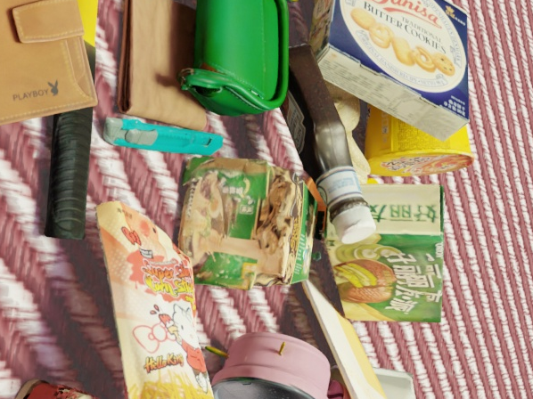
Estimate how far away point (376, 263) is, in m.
0.847
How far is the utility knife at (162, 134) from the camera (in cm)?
72.7
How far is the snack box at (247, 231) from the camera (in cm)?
77.4
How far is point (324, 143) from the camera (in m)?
0.752
